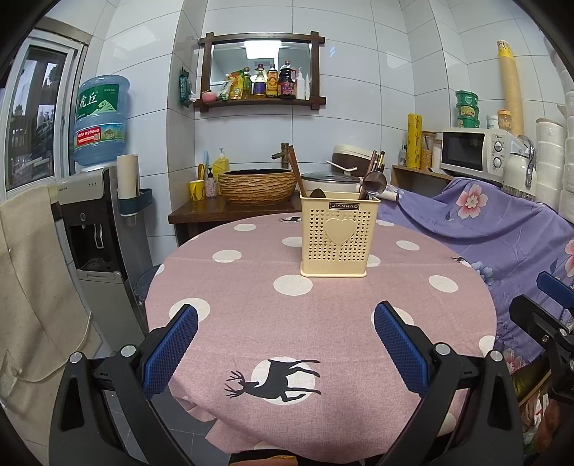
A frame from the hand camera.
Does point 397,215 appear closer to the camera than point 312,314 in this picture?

No.

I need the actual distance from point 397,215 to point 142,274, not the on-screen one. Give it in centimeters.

119.6 centimetres.

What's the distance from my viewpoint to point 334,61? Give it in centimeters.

104.1 centimetres.

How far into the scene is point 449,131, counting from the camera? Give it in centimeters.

84.1 centimetres.

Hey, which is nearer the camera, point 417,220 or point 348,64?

Point 417,220.

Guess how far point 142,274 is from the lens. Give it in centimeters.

87.4 centimetres.

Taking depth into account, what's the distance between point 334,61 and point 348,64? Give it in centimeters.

9.6 centimetres.

